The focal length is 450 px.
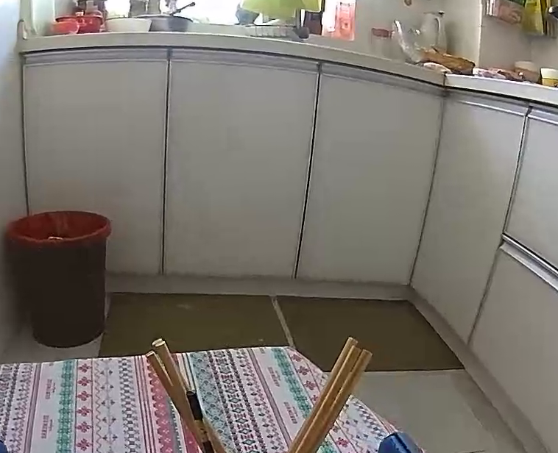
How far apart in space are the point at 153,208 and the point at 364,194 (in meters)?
0.618

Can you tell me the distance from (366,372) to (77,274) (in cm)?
76.4

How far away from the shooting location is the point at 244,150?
1247 mm

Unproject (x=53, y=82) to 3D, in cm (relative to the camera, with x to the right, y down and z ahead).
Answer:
(-57.8, -41.3, 107.4)

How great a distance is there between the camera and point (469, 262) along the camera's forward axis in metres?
1.178

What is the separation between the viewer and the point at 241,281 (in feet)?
4.562

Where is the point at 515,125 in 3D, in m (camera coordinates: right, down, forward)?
(0.586, -0.269, 0.994)

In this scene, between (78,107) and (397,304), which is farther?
(397,304)

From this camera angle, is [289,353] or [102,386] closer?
[102,386]

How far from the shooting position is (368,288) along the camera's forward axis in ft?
4.859

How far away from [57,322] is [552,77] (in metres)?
1.701

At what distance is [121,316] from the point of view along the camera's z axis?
120.8 centimetres

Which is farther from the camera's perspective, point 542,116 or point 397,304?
point 397,304

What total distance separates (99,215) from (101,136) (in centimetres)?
22.1

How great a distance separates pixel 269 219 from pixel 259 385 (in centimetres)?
77.5

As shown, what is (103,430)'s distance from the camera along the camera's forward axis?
1.533 ft

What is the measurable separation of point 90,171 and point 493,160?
1075 mm

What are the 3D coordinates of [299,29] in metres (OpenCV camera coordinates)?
(0.099, -0.734, 1.575)

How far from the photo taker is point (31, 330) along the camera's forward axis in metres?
1.072

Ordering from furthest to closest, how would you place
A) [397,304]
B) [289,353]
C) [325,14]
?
[325,14], [397,304], [289,353]

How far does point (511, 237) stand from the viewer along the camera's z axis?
1.010 metres

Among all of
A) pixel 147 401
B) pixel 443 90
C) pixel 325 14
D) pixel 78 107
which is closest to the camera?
pixel 147 401

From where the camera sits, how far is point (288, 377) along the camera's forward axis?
0.621m
